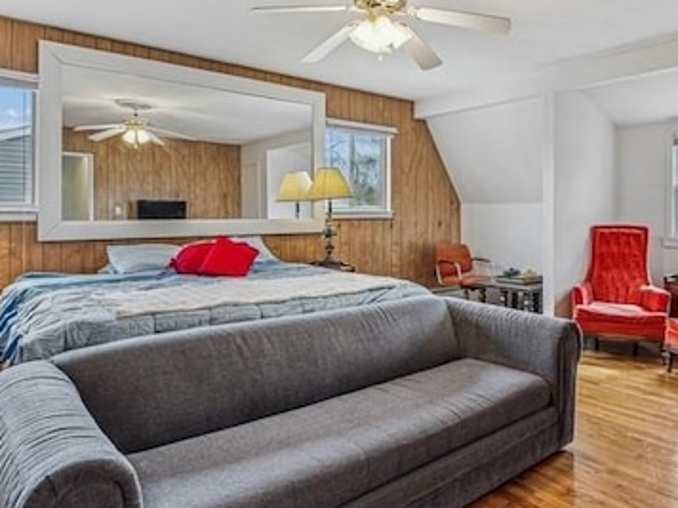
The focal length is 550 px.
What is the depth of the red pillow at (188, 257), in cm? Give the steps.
Opposite edges: (169, 269), (214, 240)
True size ≈ 35.5 cm
Apparent size = √((214 − 169)² + (269 − 240)²) = 54 px
Depth = focal length × true size ÷ apparent size = 550 × 35.5 ÷ 54 = 361.6 cm
